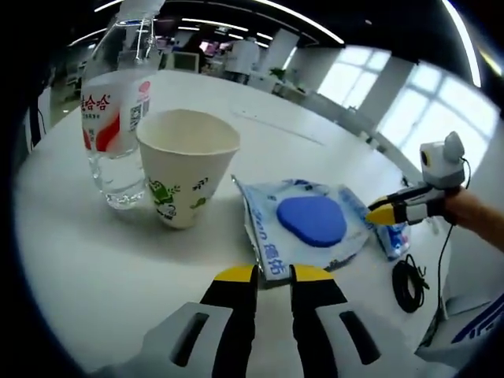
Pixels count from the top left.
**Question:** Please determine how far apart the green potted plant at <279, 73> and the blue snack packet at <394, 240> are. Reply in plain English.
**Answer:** Best guess: 370.6 cm.

